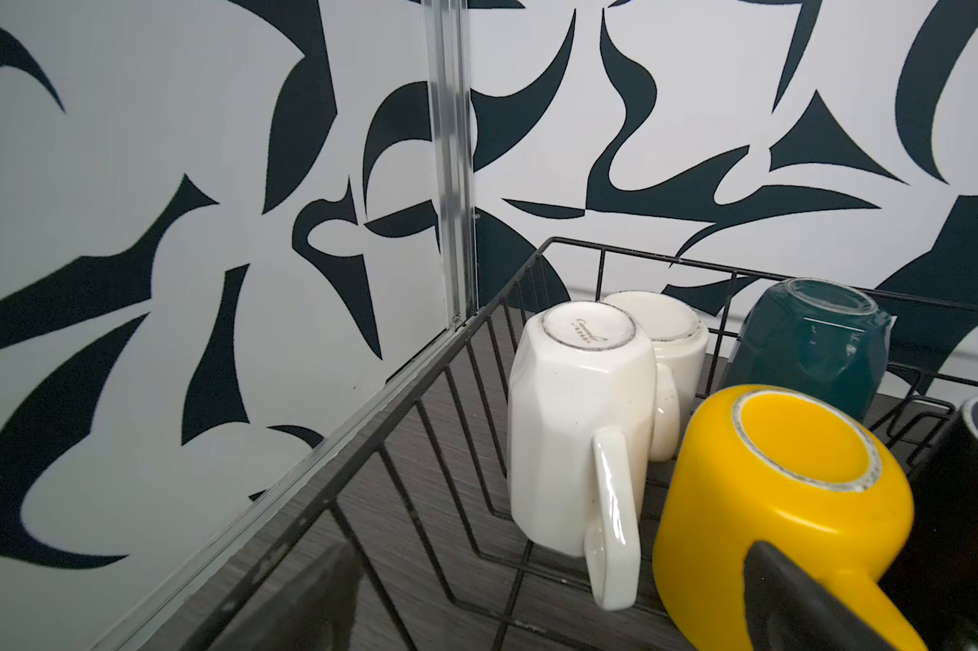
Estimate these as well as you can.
- What direction, left or right, puts the gripper in line with the yellow mug seen at (783, 495)?
- right
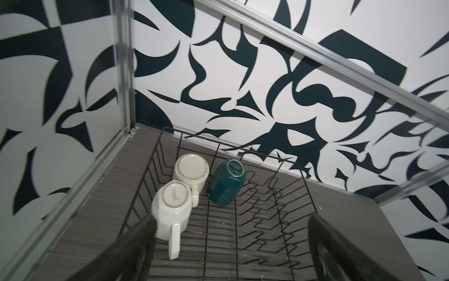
- What direction, left or right, puts the gripper in line with the cream mug seen at (170, 209)?
- left
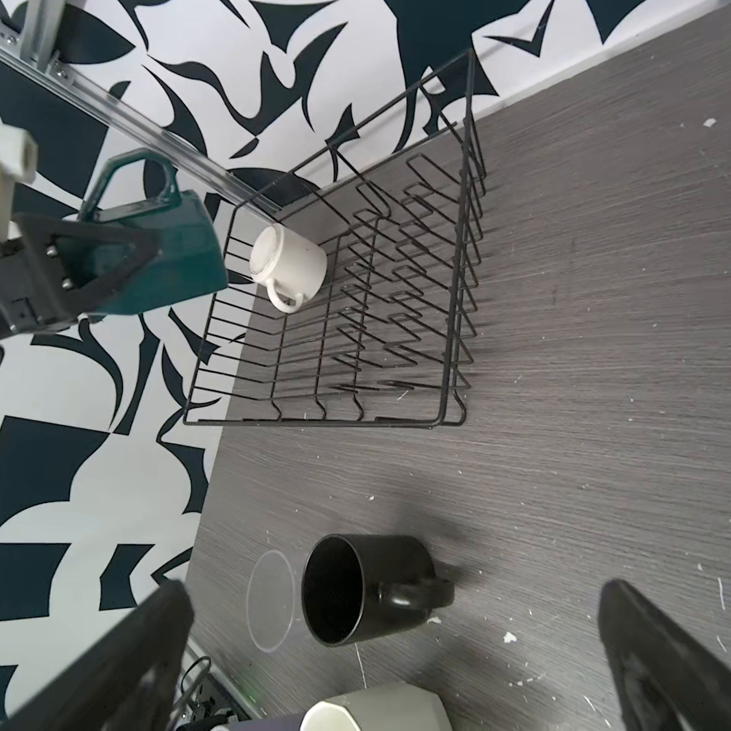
- What direction, left or right, puts the gripper in line with the teal mug seen at (180, 267)?
- left
